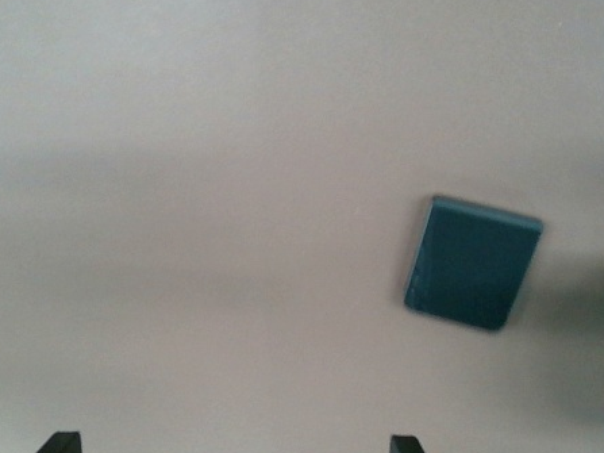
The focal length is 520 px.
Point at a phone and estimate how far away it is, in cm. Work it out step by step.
Location: (473, 263)
Edges: (456, 323), (488, 207)
Size in pixels = √((488 − 456)² + (323 − 207)²) = 120 px
Physical size ≈ 8.8 cm
Depth = focal length × physical size / size in pixels = 520 × 8.8 / 120 = 38.1 cm
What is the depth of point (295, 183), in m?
0.379
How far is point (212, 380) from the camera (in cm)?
45.8
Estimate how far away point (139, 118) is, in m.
0.393
